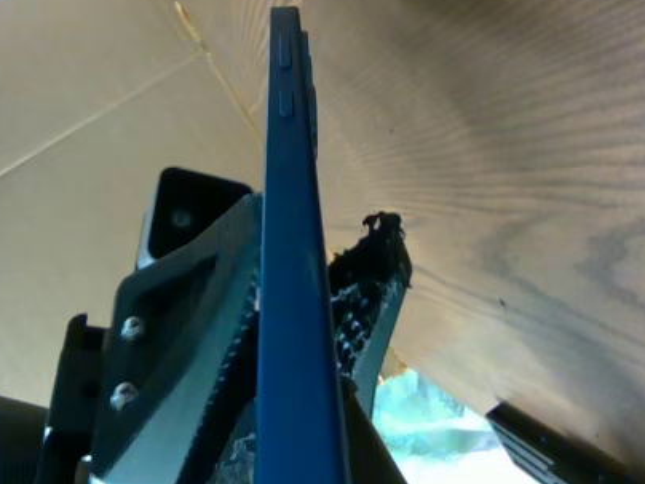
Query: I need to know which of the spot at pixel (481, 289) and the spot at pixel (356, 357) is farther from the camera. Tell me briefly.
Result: The spot at pixel (481, 289), I'd say.
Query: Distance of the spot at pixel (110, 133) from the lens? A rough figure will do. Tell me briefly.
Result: Estimated at 73cm.
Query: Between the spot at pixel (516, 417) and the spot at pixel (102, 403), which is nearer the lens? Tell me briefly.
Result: Going with the spot at pixel (102, 403).
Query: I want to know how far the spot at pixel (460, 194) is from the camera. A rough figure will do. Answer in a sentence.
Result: Its depth is about 32cm.
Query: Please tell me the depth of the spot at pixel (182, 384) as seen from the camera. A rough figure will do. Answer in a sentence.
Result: The spot at pixel (182, 384) sits about 11cm away.
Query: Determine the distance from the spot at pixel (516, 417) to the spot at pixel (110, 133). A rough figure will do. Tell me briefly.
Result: Straight line: 63cm.
